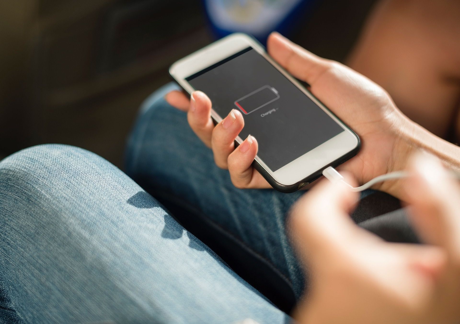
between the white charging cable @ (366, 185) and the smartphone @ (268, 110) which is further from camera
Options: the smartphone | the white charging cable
the smartphone
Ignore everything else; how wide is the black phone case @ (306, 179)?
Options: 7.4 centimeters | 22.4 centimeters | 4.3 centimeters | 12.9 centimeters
7.4 centimeters
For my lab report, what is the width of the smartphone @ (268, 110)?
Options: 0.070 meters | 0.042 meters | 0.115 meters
0.070 meters
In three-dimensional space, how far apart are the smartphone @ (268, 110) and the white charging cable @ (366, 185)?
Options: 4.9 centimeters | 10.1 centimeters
10.1 centimeters
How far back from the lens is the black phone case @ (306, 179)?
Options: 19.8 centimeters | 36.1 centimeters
36.1 centimeters
